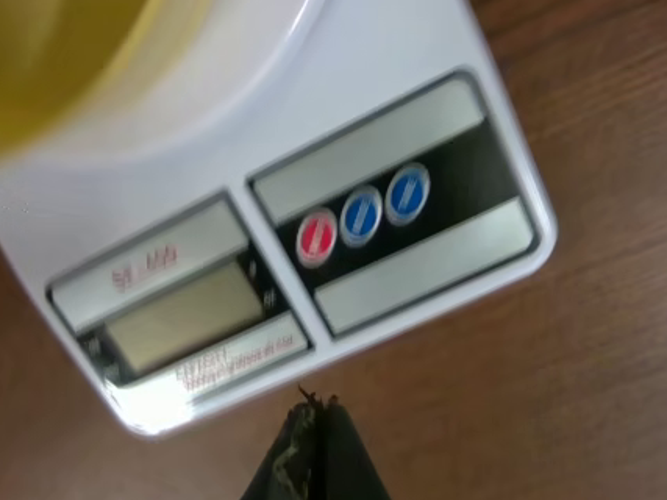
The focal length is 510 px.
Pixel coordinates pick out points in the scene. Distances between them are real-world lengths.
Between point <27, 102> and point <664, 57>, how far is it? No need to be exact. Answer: about 175 millimetres
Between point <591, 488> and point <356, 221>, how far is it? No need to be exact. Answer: about 126 millimetres
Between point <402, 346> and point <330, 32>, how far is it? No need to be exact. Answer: about 101 millimetres
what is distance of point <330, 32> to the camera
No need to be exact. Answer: about 133 millimetres
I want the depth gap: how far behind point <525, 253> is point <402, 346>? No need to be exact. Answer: about 25 millimetres
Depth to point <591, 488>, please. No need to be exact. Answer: about 175 millimetres
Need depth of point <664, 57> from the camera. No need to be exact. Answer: about 148 millimetres
